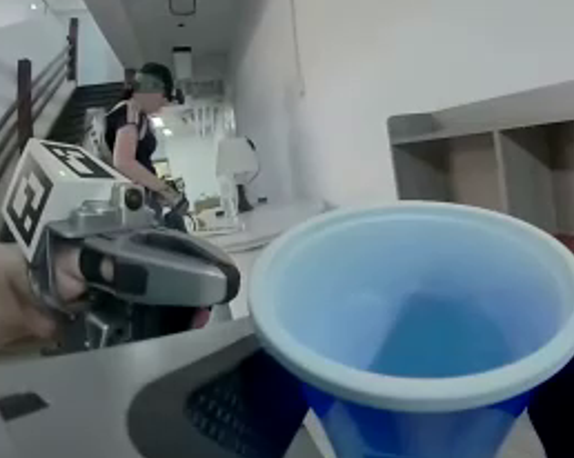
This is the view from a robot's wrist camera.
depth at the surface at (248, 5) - 273 cm
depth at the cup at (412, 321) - 10 cm
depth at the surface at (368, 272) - 9 cm
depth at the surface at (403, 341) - 10 cm
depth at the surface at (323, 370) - 6 cm
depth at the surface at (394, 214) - 9 cm
